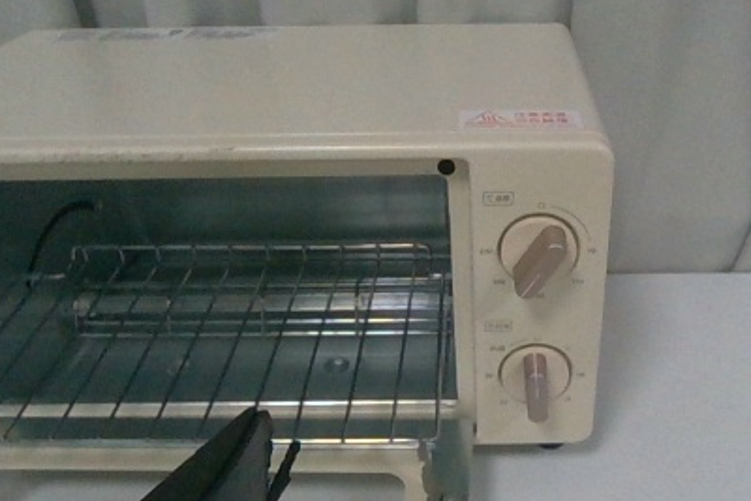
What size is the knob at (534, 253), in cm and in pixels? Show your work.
Physical size ≈ 3.4 cm
Edges: (506, 268), (573, 234)
Apparent size = sqrt((573 - 506)^2 + (268 - 234)^2) = 75 px
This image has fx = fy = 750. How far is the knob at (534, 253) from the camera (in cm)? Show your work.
Distance from the camera = focal length * physical size / apparent size = 750 * 3.4 / 75 = 34.0 cm
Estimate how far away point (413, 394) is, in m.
0.406
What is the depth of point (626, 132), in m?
0.523
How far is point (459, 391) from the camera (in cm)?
38.3
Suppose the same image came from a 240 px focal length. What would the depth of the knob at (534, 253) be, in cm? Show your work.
Distance from the camera = focal length * physical size / apparent size = 240 * 3.4 / 75 = 10.9 cm
